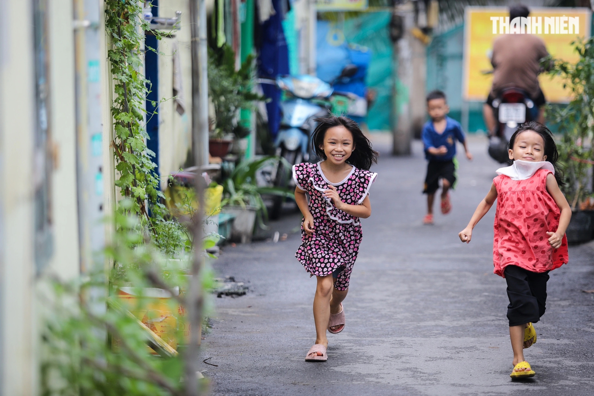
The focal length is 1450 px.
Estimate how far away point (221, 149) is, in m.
14.648
